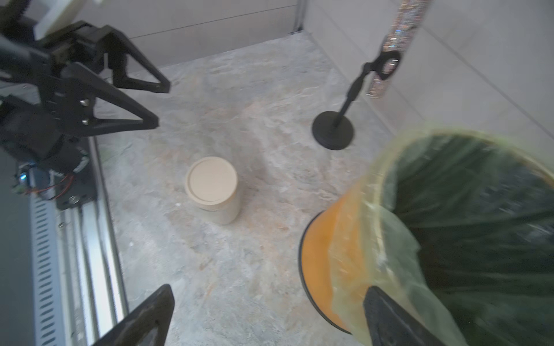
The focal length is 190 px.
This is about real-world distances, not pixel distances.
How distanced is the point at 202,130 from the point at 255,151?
15.4 cm

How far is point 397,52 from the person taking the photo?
0.336m

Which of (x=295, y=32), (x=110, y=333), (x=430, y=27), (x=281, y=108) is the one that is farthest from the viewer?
(x=295, y=32)

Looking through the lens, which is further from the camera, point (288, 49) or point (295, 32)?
point (295, 32)

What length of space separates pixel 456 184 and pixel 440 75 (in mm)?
284

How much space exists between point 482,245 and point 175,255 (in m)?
0.479

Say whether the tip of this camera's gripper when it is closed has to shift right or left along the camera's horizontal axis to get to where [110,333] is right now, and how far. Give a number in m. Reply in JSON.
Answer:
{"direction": "left", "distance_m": 0.054}

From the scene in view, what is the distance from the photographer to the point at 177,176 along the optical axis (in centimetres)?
46.3

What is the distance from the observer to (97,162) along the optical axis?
1.508 feet

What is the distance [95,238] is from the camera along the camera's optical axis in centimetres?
39.2

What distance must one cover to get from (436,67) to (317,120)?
10.43 inches

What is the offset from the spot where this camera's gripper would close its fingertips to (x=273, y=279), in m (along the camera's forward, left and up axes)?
(0.293, -0.008, -0.129)

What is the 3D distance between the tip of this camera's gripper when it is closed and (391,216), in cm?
12.8

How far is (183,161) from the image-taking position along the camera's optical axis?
0.482 metres

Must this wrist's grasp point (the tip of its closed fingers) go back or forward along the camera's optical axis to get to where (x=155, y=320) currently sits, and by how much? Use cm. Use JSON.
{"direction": "back", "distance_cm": 1.7}

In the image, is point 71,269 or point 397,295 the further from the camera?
point 71,269

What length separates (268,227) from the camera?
1.407 feet

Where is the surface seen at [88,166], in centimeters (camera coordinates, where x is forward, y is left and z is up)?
(44.3, 41.2, 3.5)

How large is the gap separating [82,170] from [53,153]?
0.203 feet

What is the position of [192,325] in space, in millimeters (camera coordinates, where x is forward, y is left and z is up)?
(348, 137, -239)

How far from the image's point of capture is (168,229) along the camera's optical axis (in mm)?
413

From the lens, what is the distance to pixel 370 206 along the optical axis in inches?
6.56

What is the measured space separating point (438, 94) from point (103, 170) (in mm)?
771

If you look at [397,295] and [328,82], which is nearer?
[397,295]

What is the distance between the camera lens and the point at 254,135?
52.8 centimetres

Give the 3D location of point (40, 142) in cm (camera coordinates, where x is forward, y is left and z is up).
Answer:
(35.0, 41.2, 6.8)

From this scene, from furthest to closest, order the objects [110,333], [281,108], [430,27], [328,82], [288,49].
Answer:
[288,49] → [328,82] → [281,108] → [430,27] → [110,333]
